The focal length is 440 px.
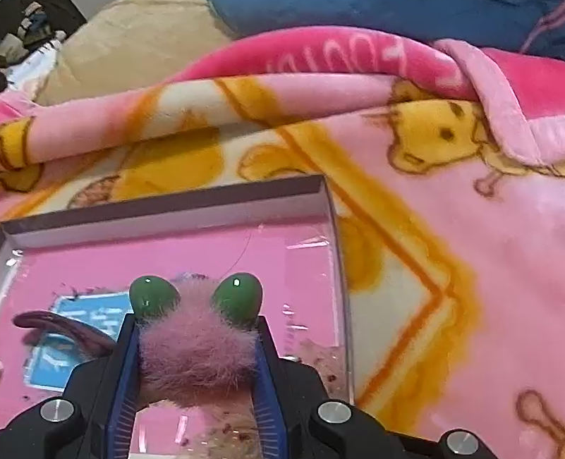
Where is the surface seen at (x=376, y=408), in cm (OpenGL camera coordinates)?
(5.6, -9.9, -22.5)

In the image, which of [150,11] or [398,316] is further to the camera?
[150,11]

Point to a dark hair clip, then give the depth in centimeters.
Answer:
(58, 327), 26.7 centimeters

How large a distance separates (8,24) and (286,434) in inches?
91.74

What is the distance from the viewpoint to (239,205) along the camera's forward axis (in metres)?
0.334

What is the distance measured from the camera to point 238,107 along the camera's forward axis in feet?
1.346

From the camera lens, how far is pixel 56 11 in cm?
175.9

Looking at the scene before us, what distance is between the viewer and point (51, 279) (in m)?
0.334

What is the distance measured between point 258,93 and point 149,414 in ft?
0.996

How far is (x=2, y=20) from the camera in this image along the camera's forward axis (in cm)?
165.3

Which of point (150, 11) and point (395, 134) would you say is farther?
point (150, 11)

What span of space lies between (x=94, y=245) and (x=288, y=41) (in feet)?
0.945

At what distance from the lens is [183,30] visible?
0.787m

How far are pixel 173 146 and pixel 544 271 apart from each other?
364 millimetres

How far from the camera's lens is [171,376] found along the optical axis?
0.105 m

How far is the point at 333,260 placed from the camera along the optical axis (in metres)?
0.296

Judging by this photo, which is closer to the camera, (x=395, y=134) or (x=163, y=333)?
(x=163, y=333)

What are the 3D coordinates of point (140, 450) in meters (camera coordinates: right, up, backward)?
(-0.078, -0.132, -0.222)

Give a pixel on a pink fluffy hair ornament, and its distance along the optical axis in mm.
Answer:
(199, 348), 109 mm
